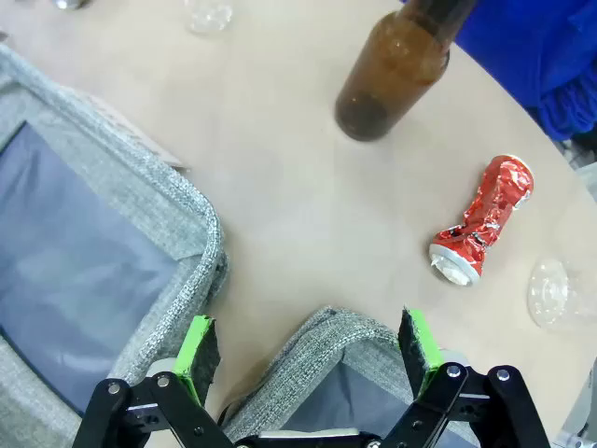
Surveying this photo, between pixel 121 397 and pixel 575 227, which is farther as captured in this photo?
pixel 575 227

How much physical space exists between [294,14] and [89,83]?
213mm

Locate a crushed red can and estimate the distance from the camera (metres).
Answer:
[482,218], 0.261 metres

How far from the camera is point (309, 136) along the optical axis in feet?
0.91

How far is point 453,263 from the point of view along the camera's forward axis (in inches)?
10.38

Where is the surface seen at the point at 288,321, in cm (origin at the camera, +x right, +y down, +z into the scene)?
(-0.8, 7.1, 25.5)

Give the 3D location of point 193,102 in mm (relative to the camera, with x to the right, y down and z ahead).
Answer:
(-91, -110, 267)

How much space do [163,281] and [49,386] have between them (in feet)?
0.48

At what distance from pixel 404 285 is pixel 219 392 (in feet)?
0.57

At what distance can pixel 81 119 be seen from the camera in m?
0.17

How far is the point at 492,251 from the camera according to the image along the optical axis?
11.54 inches

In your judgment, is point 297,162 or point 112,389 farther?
point 297,162

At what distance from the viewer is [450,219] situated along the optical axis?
0.949ft

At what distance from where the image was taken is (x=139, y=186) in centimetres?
22.5

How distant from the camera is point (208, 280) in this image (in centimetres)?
16.6

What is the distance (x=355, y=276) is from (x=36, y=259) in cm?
27.0

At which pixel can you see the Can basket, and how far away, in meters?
(270, 387), 0.181 meters

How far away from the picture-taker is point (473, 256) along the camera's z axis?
25.4 cm

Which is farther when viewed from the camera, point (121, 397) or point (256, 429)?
point (256, 429)
